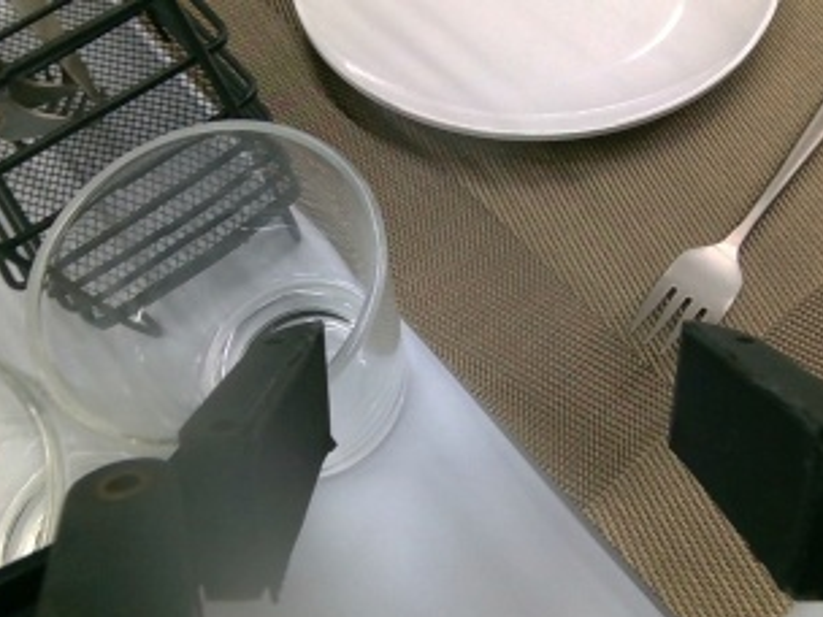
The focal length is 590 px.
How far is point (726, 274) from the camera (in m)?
0.199
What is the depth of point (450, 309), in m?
0.202
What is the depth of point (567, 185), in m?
0.219
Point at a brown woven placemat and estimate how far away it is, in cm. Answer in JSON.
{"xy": [540, 228], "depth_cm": 21.2}
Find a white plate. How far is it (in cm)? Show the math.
Location: (494, 69)
Edges: (334, 69), (732, 69)
Span in the image = 732 - 334 = 398 px
Real span ~ 14.7 cm
Depth = focal length * real span / span in the image = 590 * 14.7 / 398 = 21.8 cm
